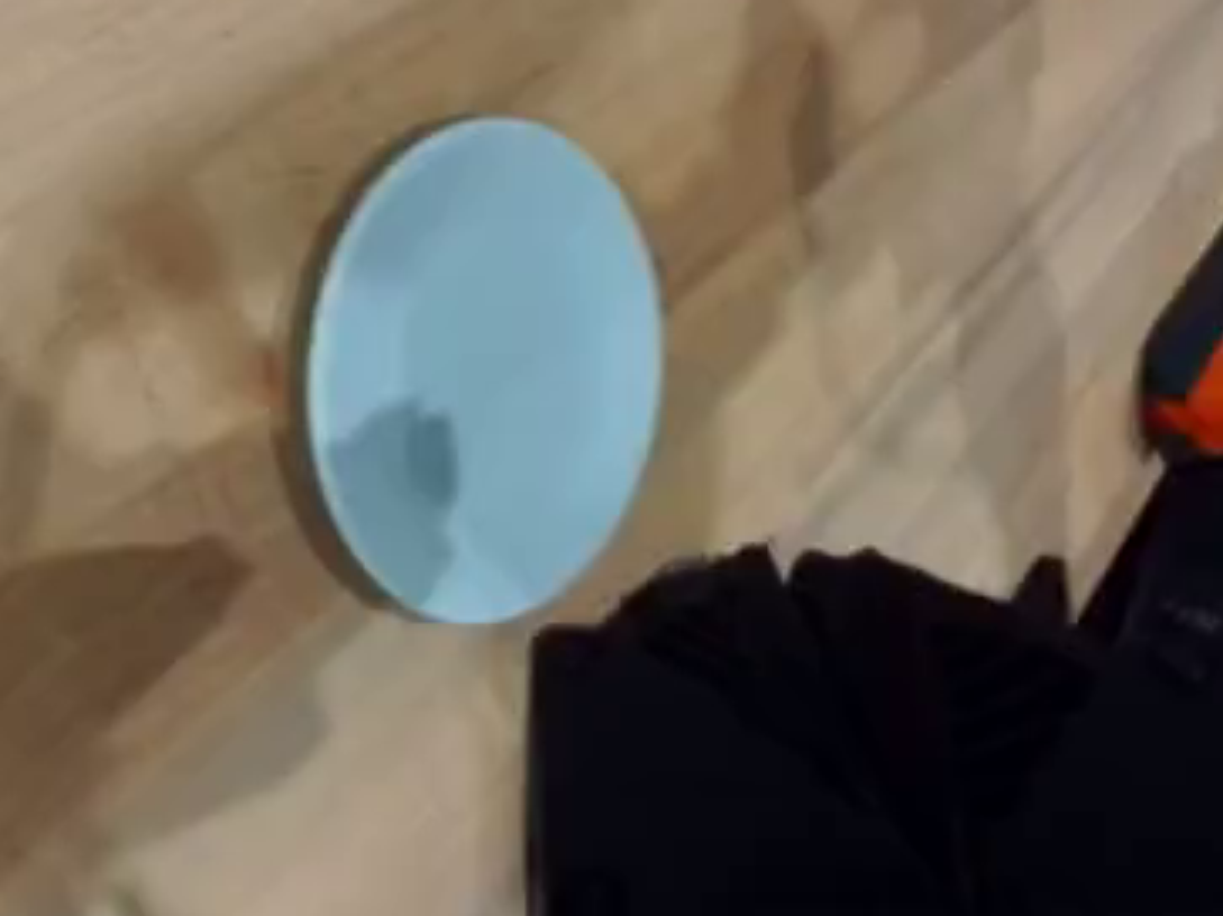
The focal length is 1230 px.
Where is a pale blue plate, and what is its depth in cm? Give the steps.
Position in the image: (486, 324)
Edge pixels: (485, 119), (485, 621)
Apparent span = 621 - 119 = 502 px
Physical span: about 11.2 cm
Distance from the camera = focal length * physical span / apparent span = 1230 * 11.2 / 502 = 27.4 cm
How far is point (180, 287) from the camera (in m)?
0.224
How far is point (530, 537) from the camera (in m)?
0.294
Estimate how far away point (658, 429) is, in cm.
34.0
